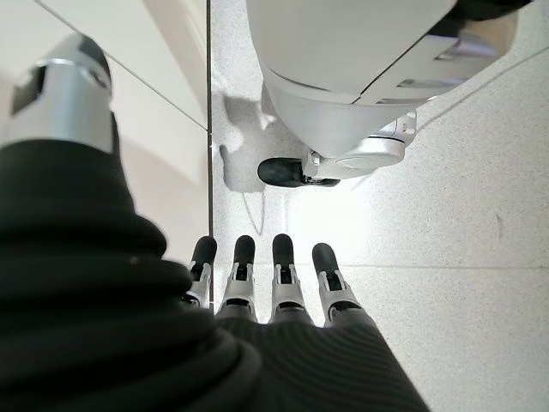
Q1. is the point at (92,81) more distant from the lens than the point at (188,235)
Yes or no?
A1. no

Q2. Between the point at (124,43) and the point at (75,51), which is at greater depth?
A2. the point at (124,43)

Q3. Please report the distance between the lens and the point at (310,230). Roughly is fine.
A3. approx. 61 cm

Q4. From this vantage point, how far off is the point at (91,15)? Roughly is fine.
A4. approx. 26 cm

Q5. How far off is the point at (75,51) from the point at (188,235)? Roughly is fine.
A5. approx. 40 cm

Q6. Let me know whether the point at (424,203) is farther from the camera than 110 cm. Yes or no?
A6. no

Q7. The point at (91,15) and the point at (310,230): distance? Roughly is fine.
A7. approx. 51 cm

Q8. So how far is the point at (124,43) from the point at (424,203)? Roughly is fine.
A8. approx. 61 cm

